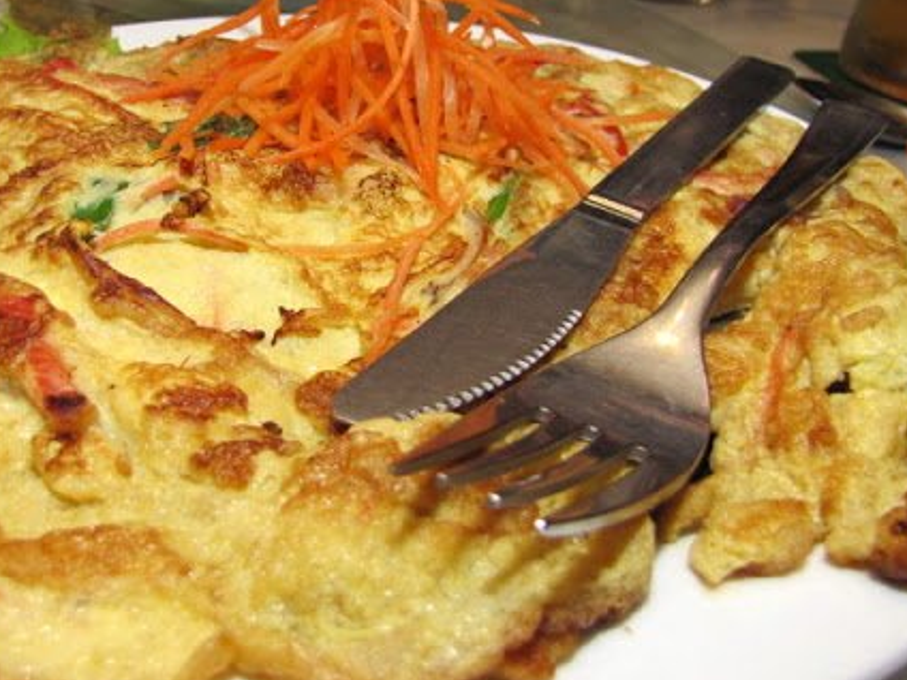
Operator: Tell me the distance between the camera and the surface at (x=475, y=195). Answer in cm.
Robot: 43.0 centimeters
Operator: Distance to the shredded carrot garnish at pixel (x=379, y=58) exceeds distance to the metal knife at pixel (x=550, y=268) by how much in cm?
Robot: 6.3 centimeters
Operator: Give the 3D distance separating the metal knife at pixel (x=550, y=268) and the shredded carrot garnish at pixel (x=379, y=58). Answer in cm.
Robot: 9.8 centimeters
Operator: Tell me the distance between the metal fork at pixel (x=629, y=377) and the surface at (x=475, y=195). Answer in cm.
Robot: 10.0 centimeters
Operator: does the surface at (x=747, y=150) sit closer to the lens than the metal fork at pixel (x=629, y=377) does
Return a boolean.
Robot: False
